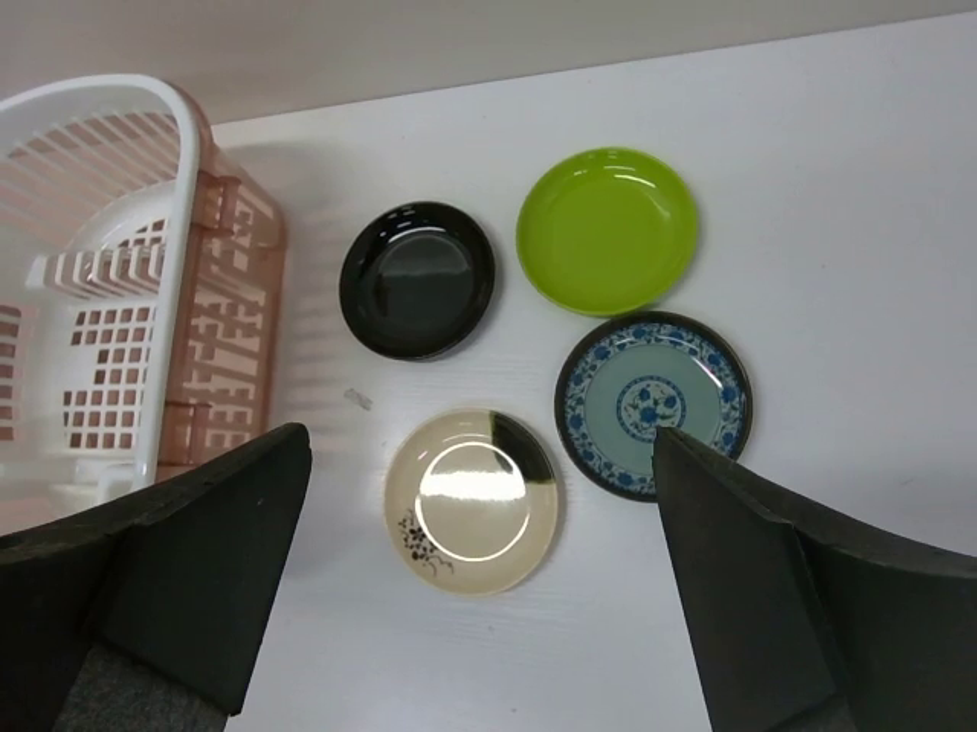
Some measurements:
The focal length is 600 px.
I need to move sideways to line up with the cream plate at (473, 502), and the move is 1.9 centimetres to the left.
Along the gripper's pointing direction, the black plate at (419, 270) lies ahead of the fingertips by 34.1 centimetres.
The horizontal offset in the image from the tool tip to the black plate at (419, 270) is 7.3 centimetres to the left.
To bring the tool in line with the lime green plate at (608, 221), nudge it right.
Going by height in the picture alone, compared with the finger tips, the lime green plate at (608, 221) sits higher.
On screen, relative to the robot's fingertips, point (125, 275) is higher.
